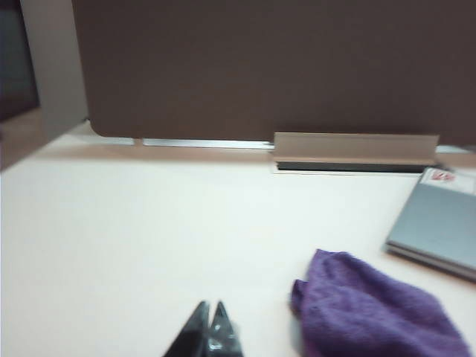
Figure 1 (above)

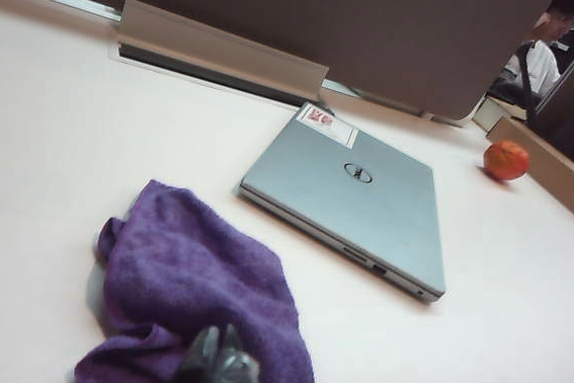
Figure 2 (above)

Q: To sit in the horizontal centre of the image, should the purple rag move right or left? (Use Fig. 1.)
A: left
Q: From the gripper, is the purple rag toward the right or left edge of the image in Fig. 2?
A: left
